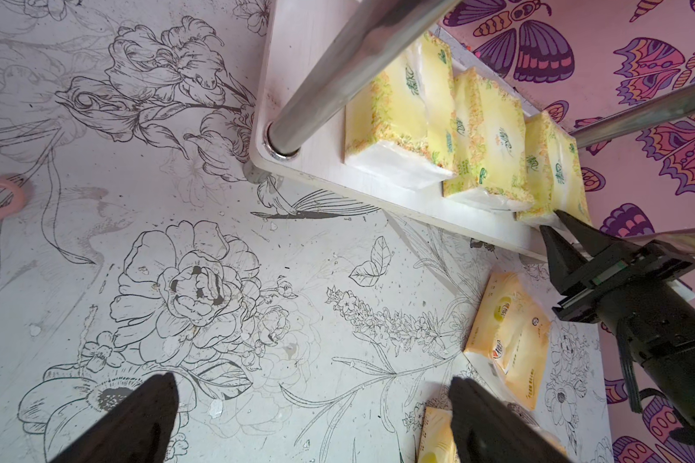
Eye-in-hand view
am i left of the pale yellow tissue pack at pixel [488, 185]
Return a boolean. true
The pale yellow tissue pack at pixel [488, 185]: how far in front of the fingers, along the direction the hand points? Still 20.7 centimetres.
